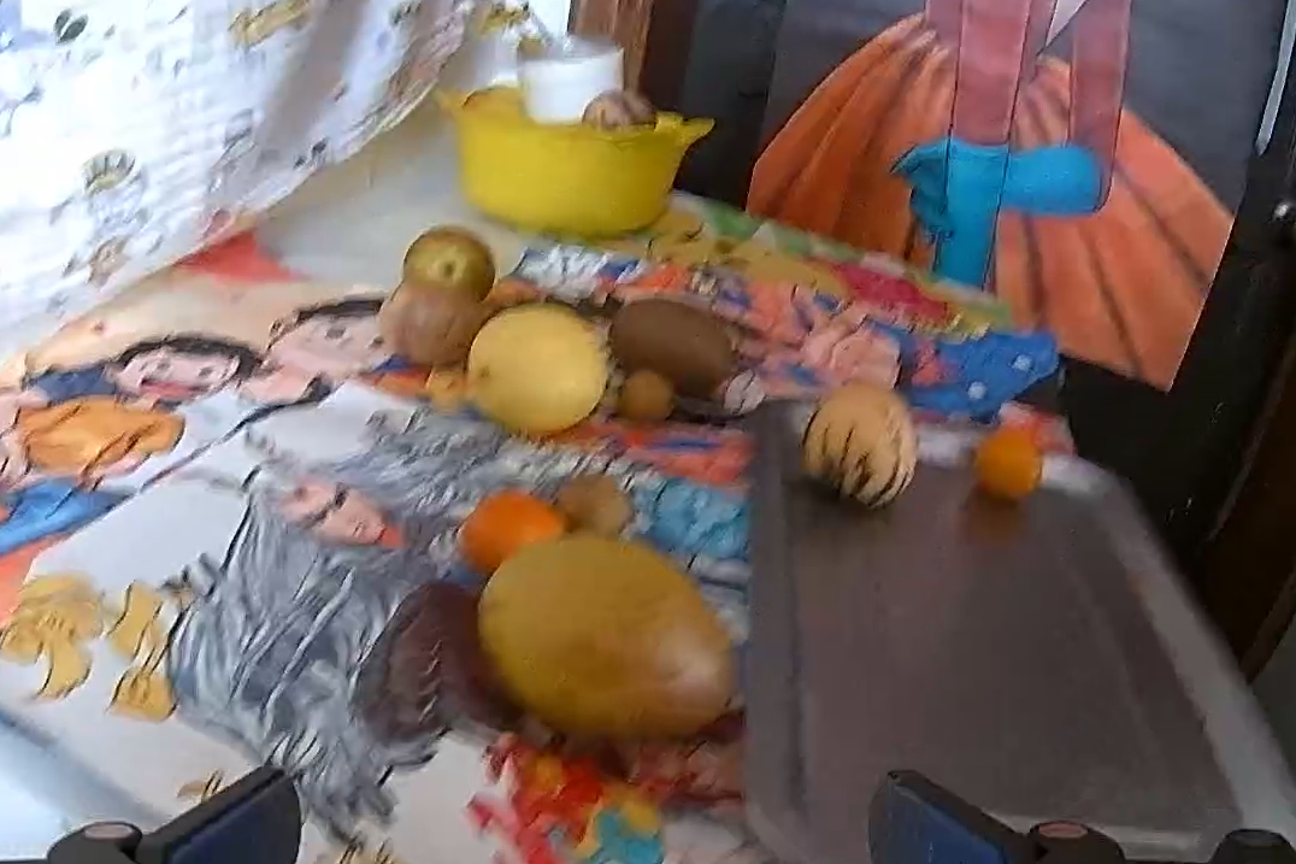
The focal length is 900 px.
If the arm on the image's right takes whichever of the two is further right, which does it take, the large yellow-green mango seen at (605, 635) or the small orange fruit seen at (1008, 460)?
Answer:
the small orange fruit
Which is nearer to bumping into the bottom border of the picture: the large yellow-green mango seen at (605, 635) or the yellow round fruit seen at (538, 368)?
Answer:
the large yellow-green mango
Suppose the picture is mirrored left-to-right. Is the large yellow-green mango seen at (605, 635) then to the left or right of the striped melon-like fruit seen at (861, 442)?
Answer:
right
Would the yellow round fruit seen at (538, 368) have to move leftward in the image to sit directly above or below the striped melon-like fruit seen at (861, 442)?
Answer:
no
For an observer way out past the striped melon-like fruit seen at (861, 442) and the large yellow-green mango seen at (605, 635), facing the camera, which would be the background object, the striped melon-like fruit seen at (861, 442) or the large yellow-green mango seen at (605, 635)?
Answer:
the large yellow-green mango
